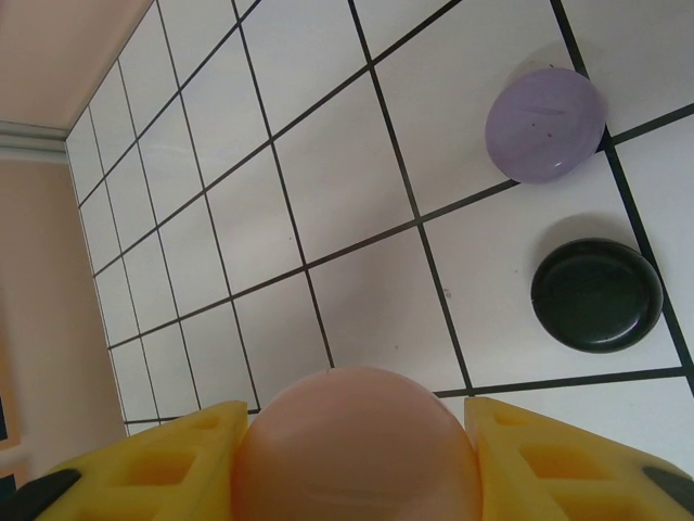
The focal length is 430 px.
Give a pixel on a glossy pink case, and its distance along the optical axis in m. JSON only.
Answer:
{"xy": [358, 444], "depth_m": 0.077}

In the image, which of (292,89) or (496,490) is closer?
(496,490)

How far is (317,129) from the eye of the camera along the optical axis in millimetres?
292

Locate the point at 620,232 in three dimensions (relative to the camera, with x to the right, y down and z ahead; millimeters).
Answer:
(119, -14, 184)

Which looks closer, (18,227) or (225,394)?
(225,394)

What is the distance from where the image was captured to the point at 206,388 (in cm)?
41.9

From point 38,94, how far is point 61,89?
3.0 centimetres

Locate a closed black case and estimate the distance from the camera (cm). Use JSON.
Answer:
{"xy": [596, 292], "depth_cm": 17.7}

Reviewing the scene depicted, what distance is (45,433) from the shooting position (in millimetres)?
549

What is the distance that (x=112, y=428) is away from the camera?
1.936 ft

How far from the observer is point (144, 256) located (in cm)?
47.8

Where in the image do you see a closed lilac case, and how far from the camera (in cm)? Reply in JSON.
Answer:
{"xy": [544, 126], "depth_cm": 18.1}

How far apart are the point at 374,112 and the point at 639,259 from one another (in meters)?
0.16

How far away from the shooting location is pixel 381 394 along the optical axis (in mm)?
81

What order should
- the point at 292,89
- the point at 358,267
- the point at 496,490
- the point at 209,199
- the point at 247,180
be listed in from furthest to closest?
the point at 209,199 → the point at 247,180 → the point at 292,89 → the point at 358,267 → the point at 496,490

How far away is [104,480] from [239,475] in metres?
0.03

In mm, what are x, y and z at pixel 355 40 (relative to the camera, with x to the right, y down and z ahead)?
(5, -139, 265)

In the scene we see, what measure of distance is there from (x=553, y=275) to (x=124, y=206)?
47.5 cm

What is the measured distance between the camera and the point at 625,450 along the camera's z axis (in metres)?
0.07

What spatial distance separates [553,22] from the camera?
0.633ft
